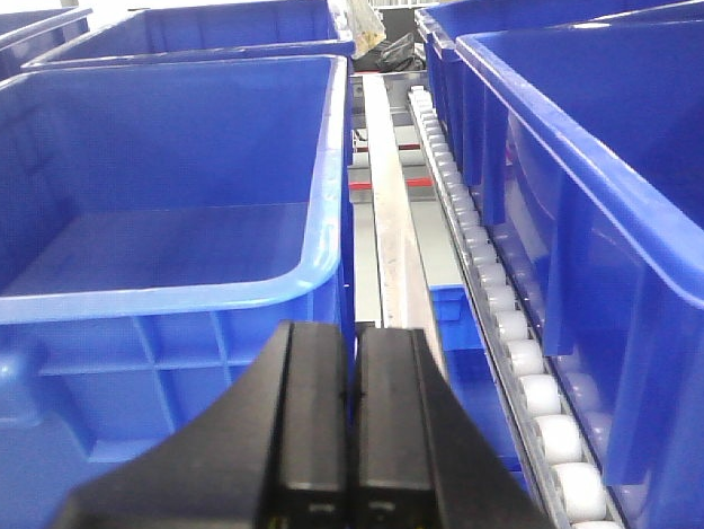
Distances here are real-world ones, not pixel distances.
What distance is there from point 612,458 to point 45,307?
25.5cm

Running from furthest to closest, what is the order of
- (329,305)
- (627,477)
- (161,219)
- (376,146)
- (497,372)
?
(376,146)
(161,219)
(497,372)
(627,477)
(329,305)

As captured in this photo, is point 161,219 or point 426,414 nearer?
point 426,414

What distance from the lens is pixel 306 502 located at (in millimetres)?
78

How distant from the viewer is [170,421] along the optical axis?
0.210 m

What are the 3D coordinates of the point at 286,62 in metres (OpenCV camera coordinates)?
(-0.062, -0.191, 0.519)

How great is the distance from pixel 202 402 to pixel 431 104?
2.540 feet

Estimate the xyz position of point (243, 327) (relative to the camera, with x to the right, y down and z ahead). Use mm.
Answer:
(-36, 21, 188)

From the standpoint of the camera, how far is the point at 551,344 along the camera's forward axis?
36.8 cm

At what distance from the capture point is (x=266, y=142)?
0.559 m

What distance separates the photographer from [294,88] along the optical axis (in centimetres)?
53.1

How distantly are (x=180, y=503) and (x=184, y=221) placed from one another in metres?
0.542

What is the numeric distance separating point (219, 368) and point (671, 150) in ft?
1.889

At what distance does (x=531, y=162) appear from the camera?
0.370 m

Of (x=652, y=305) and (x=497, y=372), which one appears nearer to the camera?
(x=652, y=305)

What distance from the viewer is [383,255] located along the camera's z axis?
0.479 m

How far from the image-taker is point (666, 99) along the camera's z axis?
0.571 metres

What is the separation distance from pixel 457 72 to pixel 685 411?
43.9 centimetres

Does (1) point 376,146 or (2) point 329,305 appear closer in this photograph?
(2) point 329,305

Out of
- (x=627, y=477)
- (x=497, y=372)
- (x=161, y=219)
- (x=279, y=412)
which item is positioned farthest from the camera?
(x=161, y=219)

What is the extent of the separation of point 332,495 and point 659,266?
6.41 inches

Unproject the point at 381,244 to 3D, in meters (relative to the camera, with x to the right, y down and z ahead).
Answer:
(0.026, -0.018, 0.493)

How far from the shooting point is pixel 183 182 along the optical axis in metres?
0.581
